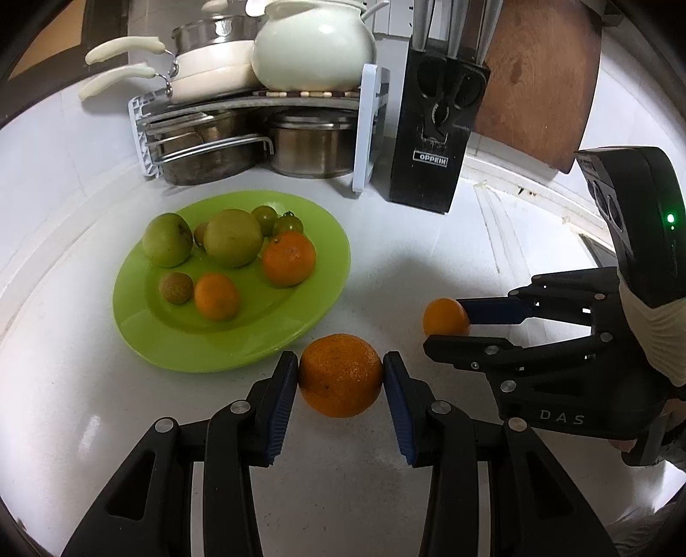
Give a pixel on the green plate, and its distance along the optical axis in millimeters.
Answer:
(142,339), 147 millimeters

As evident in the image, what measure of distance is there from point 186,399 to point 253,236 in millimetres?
132

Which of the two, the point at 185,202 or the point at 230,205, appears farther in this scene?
the point at 185,202

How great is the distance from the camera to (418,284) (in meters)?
0.225

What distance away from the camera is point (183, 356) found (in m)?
0.144

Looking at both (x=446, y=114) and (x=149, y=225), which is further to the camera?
(x=446, y=114)

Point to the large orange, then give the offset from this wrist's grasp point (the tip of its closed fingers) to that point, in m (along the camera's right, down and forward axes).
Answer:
[340, 375], offset (0.000, 0.001, -0.023)

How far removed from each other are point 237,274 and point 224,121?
244 mm

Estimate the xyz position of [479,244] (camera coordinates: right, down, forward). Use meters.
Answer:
(0.164, -0.055, 0.277)

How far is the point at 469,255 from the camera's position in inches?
10.23

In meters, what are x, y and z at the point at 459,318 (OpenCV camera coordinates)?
(0.077, 0.018, 0.157)

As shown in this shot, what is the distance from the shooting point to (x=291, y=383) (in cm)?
10.0

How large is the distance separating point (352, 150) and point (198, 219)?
0.229 meters

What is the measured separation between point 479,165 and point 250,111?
0.398m

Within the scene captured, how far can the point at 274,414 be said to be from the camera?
75mm

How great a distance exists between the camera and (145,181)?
0.363 metres

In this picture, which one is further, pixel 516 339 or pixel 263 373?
pixel 516 339

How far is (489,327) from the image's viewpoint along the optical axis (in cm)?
19.6

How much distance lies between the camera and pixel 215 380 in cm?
15.3
